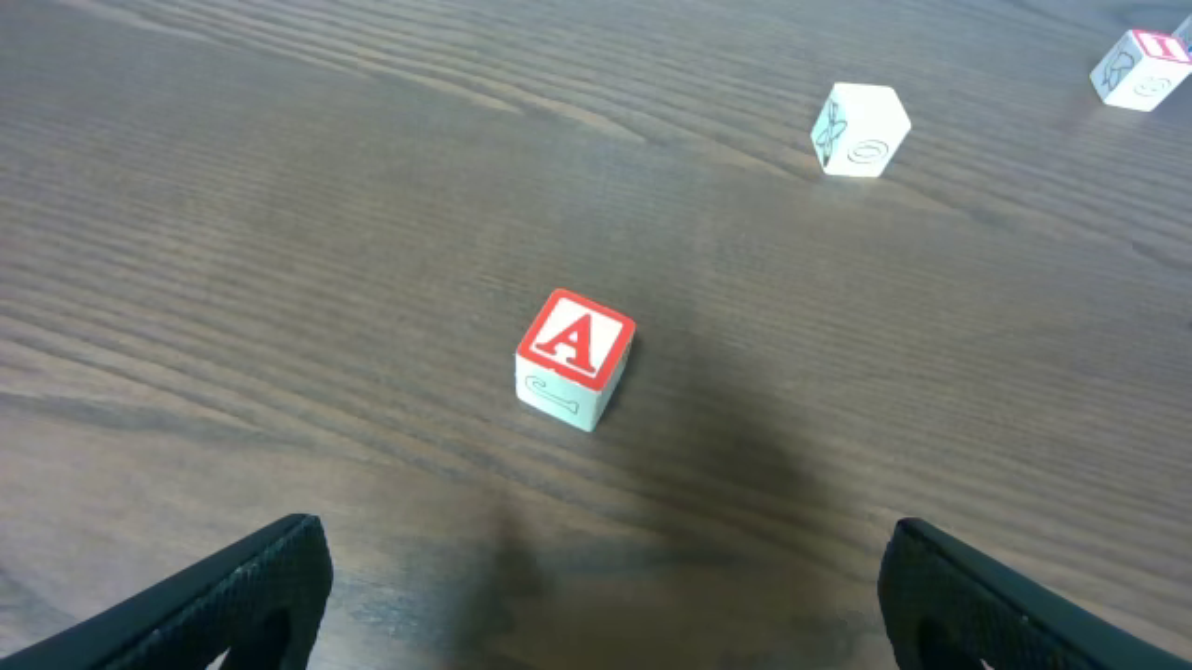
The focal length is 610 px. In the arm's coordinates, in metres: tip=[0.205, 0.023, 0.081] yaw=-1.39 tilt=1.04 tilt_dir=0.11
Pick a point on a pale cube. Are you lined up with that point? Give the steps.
Pale cube: at (1144, 66)
Where the gripper would land if it went straight down: (560, 632)
Offset right in the picture ≈ 0.311 m
Offset up in the picture ≈ 0.286 m
Picture right, in the arm's axes = (cos(yaw), sin(yaw)) = (cos(-1.39), sin(-1.39)) = (0.180, -0.984)
Picture up, in the arm's axes = (-sin(yaw), cos(yaw)) = (0.984, 0.180)
Move = offset right × picture right + offset up × picture up = 0.311 × (0.180, -0.984) + 0.286 × (0.984, 0.180) = (0.337, -0.255) m
Goal = tip + move = (0.205, 0.023) + (0.337, -0.255) = (0.542, -0.232) m
Length of the move = √(0.337² + (-0.255)²) = 0.423 m
Lined up (within 0.02 m)? 0.423 ≥ 0.02, so no
